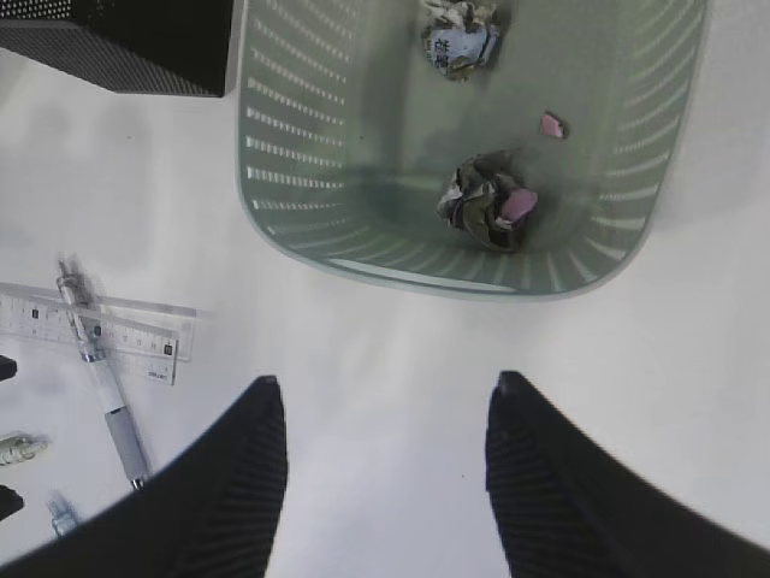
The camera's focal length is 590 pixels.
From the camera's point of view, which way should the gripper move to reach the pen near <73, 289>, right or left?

left

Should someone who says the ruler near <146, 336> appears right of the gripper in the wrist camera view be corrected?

yes

